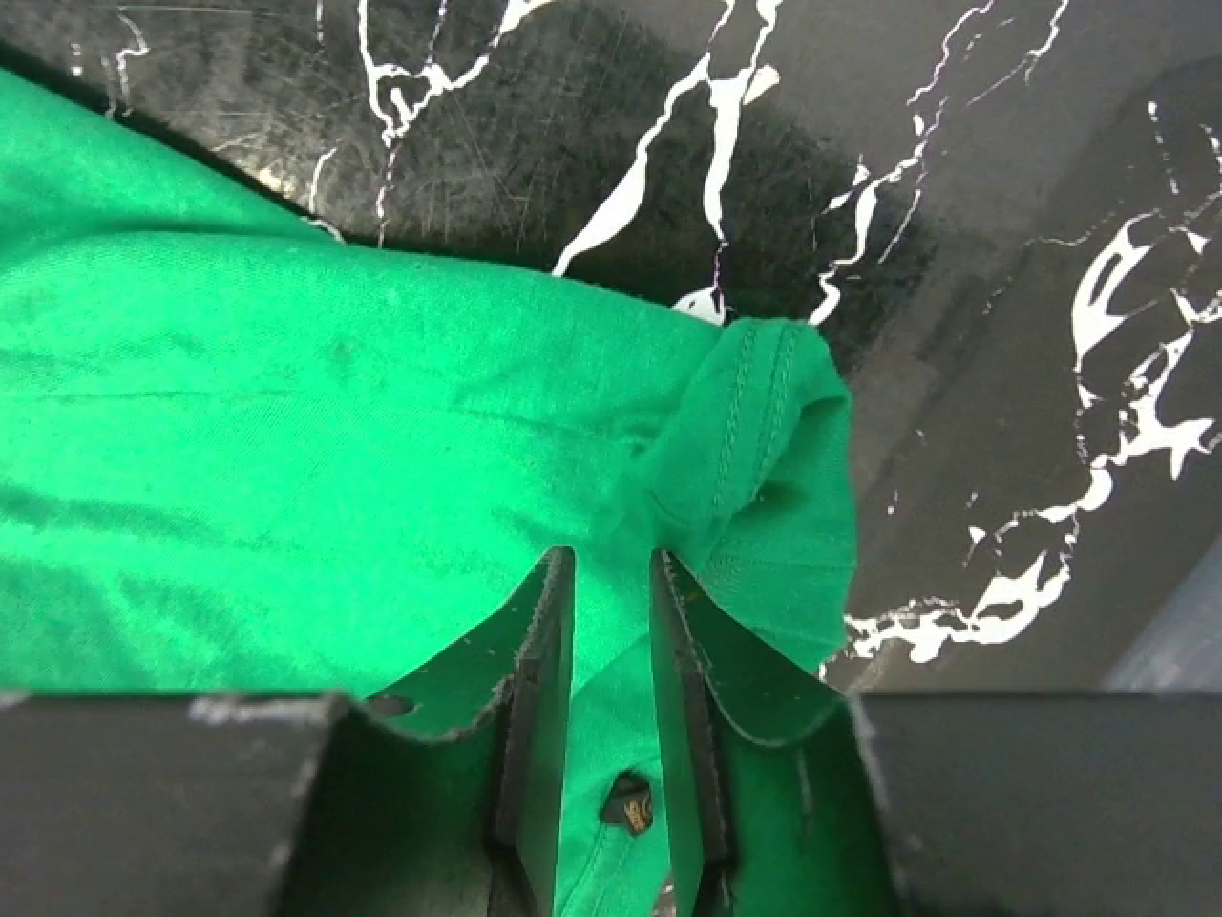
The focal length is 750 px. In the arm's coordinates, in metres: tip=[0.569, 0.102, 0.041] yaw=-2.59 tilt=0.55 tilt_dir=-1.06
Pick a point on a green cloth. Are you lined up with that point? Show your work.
Green cloth: at (294, 449)
Where the gripper would land: (609, 536)
Offset right in the picture ≈ -0.068 m
Offset up in the picture ≈ 0.019 m
Picture right, in the arm's axes = (cos(yaw), sin(yaw)) = (cos(-2.59), sin(-2.59)) = (-0.852, -0.524)
Picture up, in the arm's axes = (-sin(yaw), cos(yaw)) = (0.524, -0.852)
Move = offset right · picture right + offset up · picture up = -0.068 · (-0.852, -0.524) + 0.019 · (0.524, -0.852) = (0.068, 0.019) m
Target = tip + move = (0.569, 0.102) + (0.068, 0.019) = (0.637, 0.121) m
Length of the move = √(0.068² + 0.019²) = 0.071 m
Lined up (within 0.02 m)? 0.071 ≥ 0.02, so no
